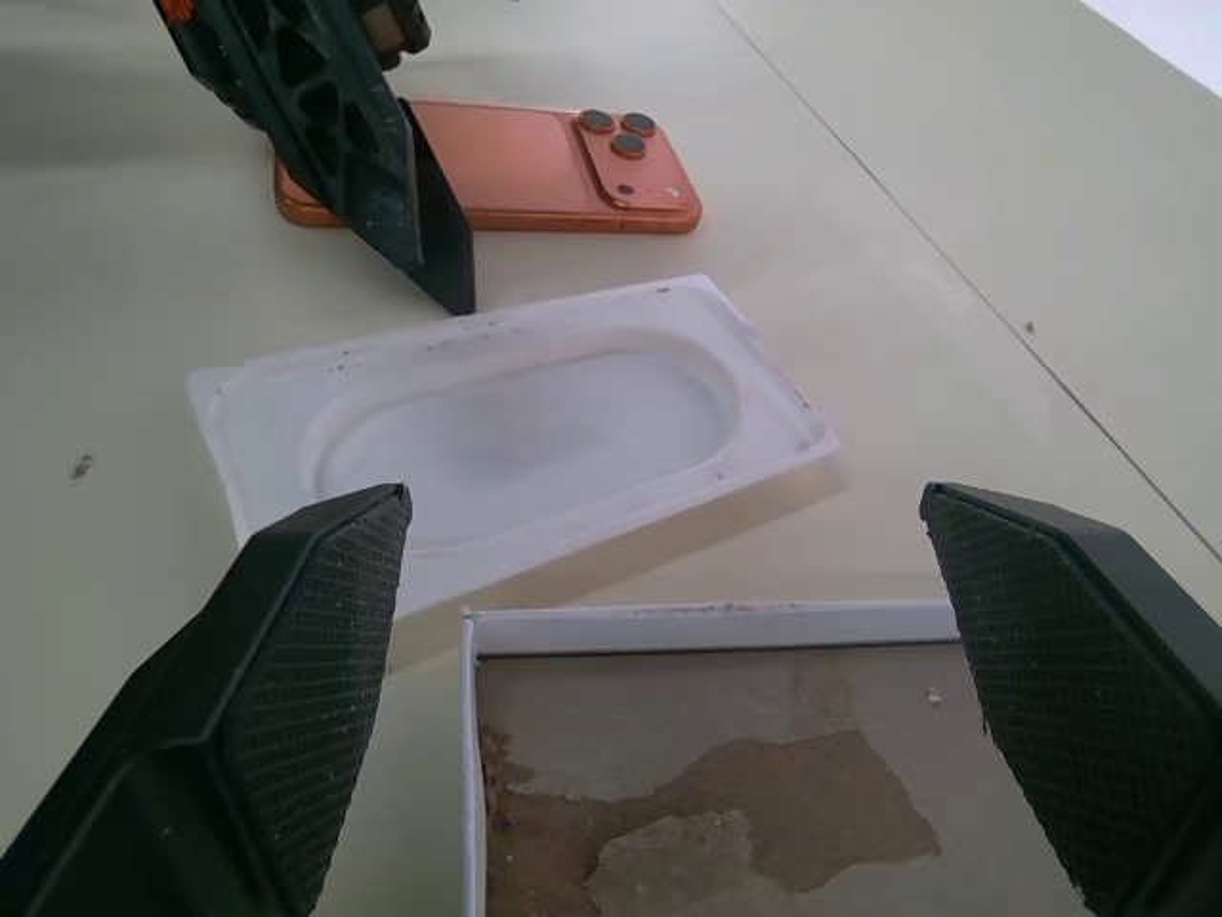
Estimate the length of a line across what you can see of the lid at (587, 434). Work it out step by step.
Actual size ≈ 17.3 cm
Opposite edges: (232, 507), (797, 392)
Size in the image = √((797 - 232)² + (507 - 392)²) = 577 px
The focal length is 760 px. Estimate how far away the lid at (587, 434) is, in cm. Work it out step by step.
Depth = focal length × actual size / size in the image = 760 × 17.3 / 577 = 22.8 cm
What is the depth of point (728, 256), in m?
0.298
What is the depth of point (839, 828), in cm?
16.7
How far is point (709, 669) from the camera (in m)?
0.183
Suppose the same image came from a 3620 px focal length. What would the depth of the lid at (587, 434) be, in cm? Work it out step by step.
Depth = focal length × actual size / size in the image = 3620 × 17.3 / 577 = 108.5 cm
